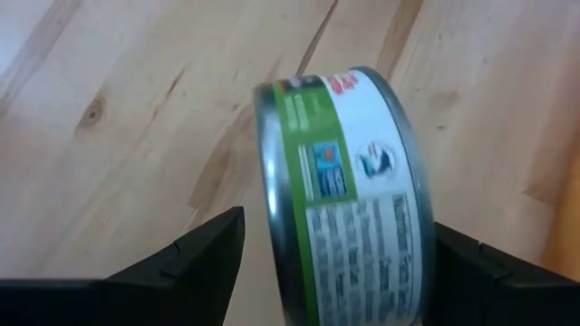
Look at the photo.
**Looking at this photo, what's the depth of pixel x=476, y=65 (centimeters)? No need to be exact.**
16 centimeters

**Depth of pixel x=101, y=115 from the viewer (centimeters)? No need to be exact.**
14 centimeters

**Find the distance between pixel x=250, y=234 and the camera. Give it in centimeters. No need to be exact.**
14 centimeters

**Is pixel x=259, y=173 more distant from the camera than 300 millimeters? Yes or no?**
no

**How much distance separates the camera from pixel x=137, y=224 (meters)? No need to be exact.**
0.14 meters

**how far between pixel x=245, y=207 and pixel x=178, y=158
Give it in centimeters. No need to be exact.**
4 centimeters

